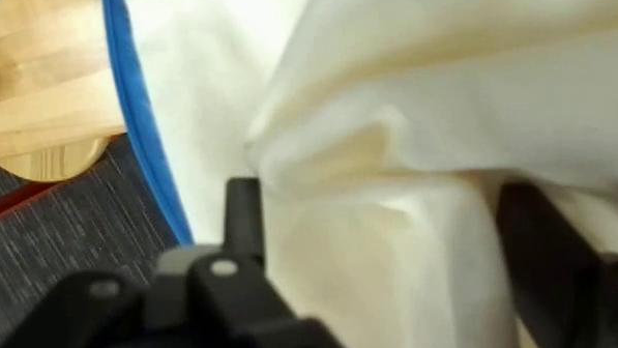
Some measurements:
Measured from the camera, pixel 50,68 is 64.0 cm away.
Measured from the camera, pixel 82,265 is 248.3 cm away.
Measured from the camera, pixel 532,211 is 15.7 cm away.
